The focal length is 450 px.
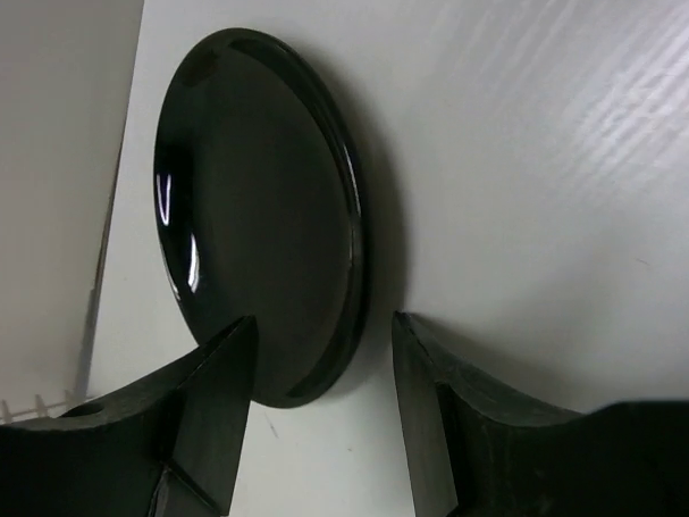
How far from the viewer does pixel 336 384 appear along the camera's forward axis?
7.15 inches

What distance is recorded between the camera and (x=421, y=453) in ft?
0.305

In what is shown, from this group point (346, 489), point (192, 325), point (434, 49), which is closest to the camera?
point (434, 49)

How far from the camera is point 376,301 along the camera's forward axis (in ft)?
0.516

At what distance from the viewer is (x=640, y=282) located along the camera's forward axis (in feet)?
0.322

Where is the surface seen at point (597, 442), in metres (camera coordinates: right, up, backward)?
(0.020, -0.015, -0.035)

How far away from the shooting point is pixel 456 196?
127 millimetres

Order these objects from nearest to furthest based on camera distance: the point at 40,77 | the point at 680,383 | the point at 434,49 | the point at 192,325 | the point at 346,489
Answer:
1. the point at 680,383
2. the point at 434,49
3. the point at 346,489
4. the point at 192,325
5. the point at 40,77

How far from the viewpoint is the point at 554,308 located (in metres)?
0.113

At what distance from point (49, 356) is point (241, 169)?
18.07 inches

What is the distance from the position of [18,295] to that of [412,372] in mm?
446

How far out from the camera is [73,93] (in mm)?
302

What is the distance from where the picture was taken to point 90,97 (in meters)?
0.309

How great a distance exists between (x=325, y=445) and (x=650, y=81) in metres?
0.172

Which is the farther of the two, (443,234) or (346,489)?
(346,489)

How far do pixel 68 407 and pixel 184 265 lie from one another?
530 millimetres

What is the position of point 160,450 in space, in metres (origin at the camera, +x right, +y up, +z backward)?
(-0.028, -0.029, -0.066)

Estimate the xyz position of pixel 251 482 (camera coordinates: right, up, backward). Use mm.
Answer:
(-53, -128, -253)

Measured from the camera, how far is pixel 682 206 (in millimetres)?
91

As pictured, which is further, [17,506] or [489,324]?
[489,324]

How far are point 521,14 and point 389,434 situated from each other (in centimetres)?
13.8

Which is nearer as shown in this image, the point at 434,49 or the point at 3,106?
the point at 434,49

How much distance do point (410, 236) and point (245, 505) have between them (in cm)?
21.4
